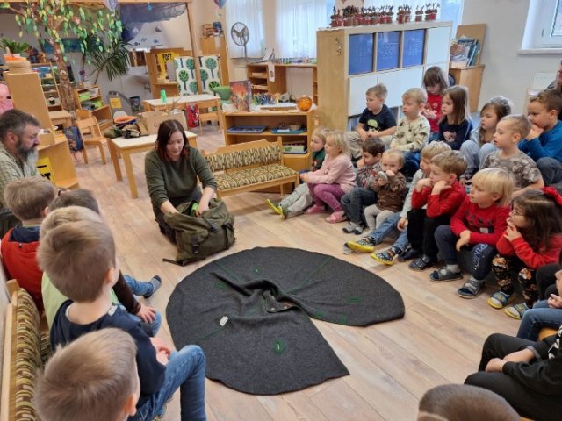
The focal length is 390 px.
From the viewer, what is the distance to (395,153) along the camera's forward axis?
10.2 feet

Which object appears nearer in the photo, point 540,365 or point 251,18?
point 540,365

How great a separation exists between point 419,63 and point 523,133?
2.39 metres

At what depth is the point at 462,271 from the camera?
270 cm

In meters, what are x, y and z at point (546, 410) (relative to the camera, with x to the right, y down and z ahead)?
(0.89, 0.67, 1.29)

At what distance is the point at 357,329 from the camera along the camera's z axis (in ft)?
7.38

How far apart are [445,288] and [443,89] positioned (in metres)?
2.30

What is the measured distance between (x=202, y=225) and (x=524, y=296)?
2204 millimetres

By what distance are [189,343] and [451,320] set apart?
1523 millimetres

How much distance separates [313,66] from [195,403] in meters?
6.00

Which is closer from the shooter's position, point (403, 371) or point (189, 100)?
point (403, 371)

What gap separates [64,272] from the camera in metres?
1.15

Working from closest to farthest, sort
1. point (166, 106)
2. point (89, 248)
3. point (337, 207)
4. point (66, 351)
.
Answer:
1. point (66, 351)
2. point (89, 248)
3. point (337, 207)
4. point (166, 106)

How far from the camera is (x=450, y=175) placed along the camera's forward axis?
2.61 meters

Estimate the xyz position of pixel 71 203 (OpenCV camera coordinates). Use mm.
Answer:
(-956, -30, 1768)

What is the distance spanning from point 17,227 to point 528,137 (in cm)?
318

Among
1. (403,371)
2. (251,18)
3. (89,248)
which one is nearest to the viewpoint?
(89,248)

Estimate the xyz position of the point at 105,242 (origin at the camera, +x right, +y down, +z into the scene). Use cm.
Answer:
(-55, 10, 121)

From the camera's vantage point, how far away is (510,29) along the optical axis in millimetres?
4898

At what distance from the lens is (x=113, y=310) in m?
1.24

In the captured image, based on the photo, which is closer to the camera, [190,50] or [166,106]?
[166,106]

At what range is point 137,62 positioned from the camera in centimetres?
814

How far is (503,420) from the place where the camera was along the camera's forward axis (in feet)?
2.52
